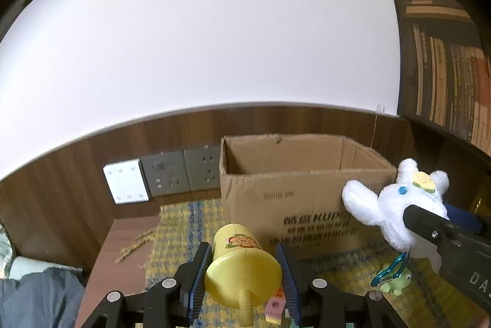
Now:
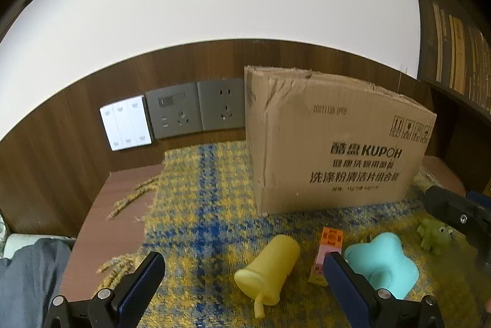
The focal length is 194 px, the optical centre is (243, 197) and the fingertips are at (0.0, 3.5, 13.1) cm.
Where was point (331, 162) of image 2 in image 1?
[285, 230]
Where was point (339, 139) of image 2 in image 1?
[289, 213]
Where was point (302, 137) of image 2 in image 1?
[257, 217]
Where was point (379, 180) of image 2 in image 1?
[336, 236]
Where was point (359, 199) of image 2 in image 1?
[320, 252]
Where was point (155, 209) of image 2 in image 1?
[153, 259]
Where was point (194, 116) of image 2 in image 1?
[183, 179]
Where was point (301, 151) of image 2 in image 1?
[258, 225]
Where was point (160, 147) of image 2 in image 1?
[156, 202]
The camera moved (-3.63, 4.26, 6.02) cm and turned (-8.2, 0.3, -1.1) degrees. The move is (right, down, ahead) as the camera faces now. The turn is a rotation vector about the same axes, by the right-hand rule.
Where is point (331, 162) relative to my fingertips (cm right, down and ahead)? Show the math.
Match in image 1: (285, 230)
Lens distortion: too large to triangulate
Depth by eye ≈ 17.4 cm
Right of the camera ≈ 8.6 cm
Down from the camera ≈ -3.5 cm
From the fingertips = (right, down, depth) − fingertips = (8.6, -3.5, 17.4) − (0.0, 3.5, 13.1) = (8.6, -7.0, 4.3) cm
Is that point where the fingertips would close? no
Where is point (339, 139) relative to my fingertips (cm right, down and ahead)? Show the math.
Match in image 1: (289, 213)
Lens distortion: too large to triangulate
Depth by eye ≈ 15.7 cm
Right of the camera ≈ 8.8 cm
Down from the camera ≈ -5.4 cm
From the fingertips = (right, down, depth) − fingertips = (8.8, -5.4, 15.7) − (0.0, 3.5, 13.1) = (8.8, -8.9, 2.6) cm
Is that point where the fingertips would close? no
